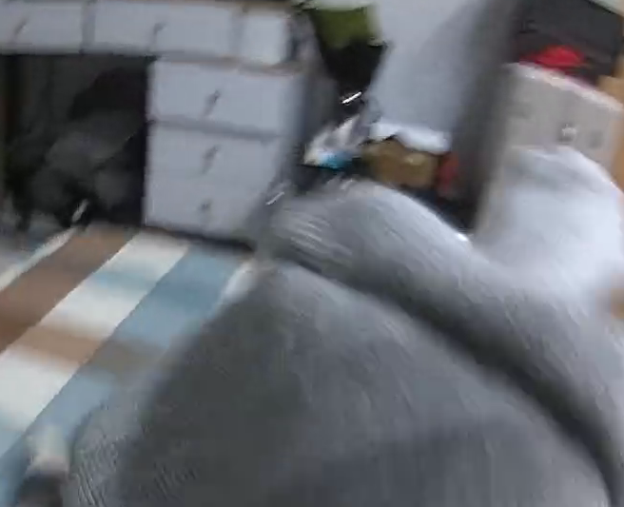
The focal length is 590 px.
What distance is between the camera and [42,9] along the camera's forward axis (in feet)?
4.029

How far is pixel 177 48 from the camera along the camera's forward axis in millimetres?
1277

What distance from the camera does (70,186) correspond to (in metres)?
1.487

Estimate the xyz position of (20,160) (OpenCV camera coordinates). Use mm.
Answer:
(-792, -295, 1509)

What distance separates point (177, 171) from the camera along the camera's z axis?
1.388 meters

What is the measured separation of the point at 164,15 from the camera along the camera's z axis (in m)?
1.245

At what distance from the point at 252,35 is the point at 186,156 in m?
0.331

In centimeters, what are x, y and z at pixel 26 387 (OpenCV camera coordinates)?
(-18.6, 8.4, 34.7)

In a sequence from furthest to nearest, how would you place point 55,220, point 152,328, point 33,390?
point 55,220 → point 152,328 → point 33,390

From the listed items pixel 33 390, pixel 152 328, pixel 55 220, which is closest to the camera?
pixel 33 390

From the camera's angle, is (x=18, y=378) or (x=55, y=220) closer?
(x=18, y=378)

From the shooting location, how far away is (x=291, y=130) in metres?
1.359

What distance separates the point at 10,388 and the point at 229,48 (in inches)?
42.73

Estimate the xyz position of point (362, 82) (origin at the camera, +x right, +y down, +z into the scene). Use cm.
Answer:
(13.9, -42.4, 141.9)

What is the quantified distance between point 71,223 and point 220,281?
1.128 m

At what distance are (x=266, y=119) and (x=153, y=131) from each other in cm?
27.4

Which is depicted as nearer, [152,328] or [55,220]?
[152,328]

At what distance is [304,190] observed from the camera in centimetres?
118.4

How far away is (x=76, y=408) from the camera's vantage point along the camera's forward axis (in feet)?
1.112

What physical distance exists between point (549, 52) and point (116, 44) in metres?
0.989

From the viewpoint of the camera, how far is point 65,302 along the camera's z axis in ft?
1.499

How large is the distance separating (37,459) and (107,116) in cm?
143.3
